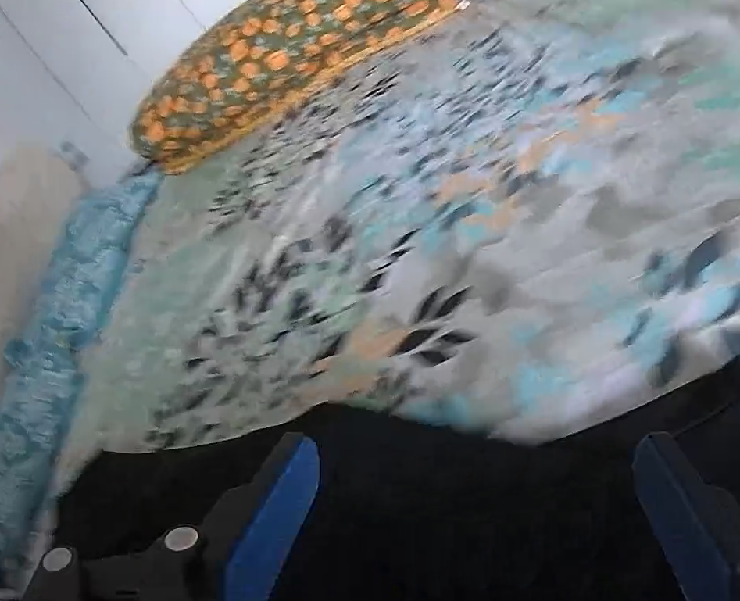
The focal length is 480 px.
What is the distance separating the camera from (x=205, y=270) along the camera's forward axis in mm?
822

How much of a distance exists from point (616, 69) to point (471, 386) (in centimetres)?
41.5

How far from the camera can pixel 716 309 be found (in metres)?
0.252

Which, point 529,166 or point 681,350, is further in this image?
point 529,166

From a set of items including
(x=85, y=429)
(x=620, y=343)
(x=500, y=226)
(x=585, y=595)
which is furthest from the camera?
(x=85, y=429)

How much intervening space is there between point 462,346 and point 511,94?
1.224ft

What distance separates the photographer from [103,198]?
56.02 inches

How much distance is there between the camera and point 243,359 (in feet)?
1.916

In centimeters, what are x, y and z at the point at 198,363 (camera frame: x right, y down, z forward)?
(-24.7, 8.6, 65.4)

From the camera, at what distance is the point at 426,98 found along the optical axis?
27.21 inches

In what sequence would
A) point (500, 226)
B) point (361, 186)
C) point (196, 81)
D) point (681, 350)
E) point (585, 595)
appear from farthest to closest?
point (196, 81) > point (361, 186) > point (500, 226) > point (681, 350) > point (585, 595)

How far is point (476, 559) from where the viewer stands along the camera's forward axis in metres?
0.247

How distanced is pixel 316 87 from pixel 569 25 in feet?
2.133

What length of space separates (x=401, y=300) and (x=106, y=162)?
8.359ft

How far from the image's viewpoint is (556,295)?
34.7cm

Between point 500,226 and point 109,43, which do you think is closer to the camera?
point 500,226

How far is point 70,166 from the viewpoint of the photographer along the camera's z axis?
1.647 metres

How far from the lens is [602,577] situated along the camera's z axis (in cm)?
19.8

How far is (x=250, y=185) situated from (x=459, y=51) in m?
0.478

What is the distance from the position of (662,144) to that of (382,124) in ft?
1.493

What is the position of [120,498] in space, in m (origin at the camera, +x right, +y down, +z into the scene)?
(-0.335, 0.245, 0.526)

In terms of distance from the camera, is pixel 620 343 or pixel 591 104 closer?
pixel 620 343

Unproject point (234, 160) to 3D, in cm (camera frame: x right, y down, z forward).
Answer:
(-35.4, -34.7, 115.2)
